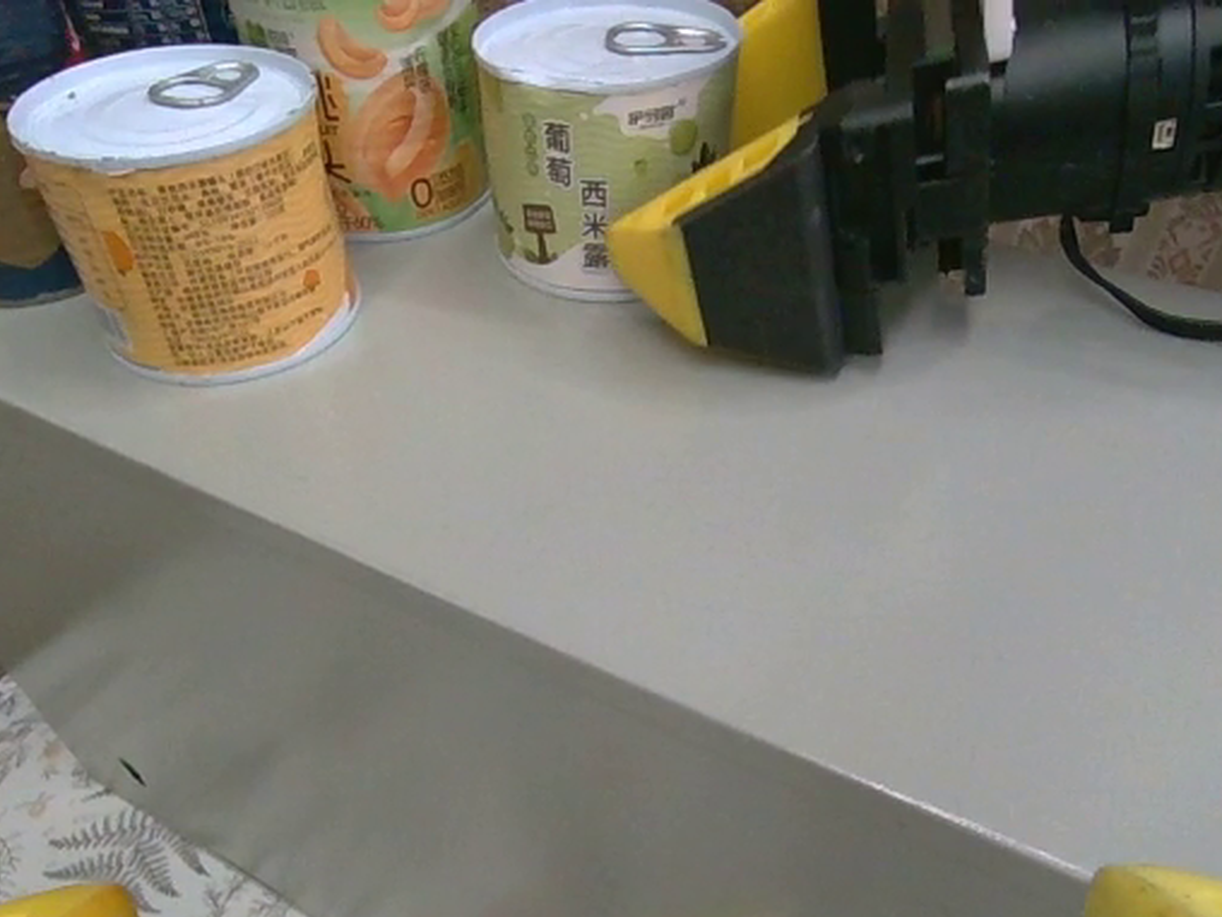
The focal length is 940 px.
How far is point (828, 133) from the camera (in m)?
0.208
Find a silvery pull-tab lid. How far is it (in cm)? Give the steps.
Position in the image: (208, 85)
Endpoints: (149, 101), (259, 73)
Size in the image = √((259 − 149)² + (101 − 73)²) = 114 px
Real size ≈ 3.0 cm
Depth = focal length × real size / size in the image = 940 × 3.0 / 114 = 24.7 cm
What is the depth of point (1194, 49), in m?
0.198
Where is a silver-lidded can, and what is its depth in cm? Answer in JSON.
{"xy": [609, 95], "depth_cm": 23.8}
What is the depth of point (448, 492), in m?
0.225
